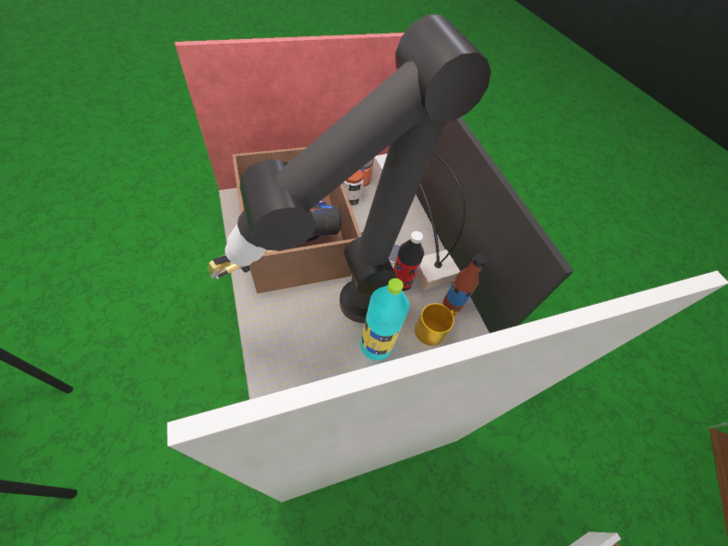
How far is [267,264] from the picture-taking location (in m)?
0.96

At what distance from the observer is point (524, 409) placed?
1568mm

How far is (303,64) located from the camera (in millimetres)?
1118

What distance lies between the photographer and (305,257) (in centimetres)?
97.7

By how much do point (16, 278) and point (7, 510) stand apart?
97.2cm

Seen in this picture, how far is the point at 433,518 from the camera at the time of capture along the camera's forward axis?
1.32 metres

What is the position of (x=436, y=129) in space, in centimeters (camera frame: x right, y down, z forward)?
(11.3, -22.4, 57.6)

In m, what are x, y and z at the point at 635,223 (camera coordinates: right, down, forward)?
(1.681, -0.307, 2.284)

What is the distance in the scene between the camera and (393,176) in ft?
2.15

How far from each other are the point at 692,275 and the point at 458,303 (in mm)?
1914

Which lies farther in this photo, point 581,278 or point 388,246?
point 581,278

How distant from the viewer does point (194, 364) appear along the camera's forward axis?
5.030 ft

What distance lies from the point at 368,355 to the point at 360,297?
155 mm

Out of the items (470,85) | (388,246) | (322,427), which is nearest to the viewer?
(322,427)

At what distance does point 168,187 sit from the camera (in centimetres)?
206.4

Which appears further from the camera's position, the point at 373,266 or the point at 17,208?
the point at 17,208

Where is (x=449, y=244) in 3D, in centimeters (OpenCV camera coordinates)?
(29.8, -10.1, 129.5)

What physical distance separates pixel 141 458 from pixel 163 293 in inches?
27.26

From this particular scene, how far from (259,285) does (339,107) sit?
2.252 feet

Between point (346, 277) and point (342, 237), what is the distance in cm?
15.1

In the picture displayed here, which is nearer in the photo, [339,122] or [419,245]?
[339,122]

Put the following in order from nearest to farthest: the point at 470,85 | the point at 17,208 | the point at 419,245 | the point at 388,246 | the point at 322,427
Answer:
the point at 322,427 < the point at 470,85 < the point at 388,246 < the point at 419,245 < the point at 17,208

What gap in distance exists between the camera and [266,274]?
0.99m
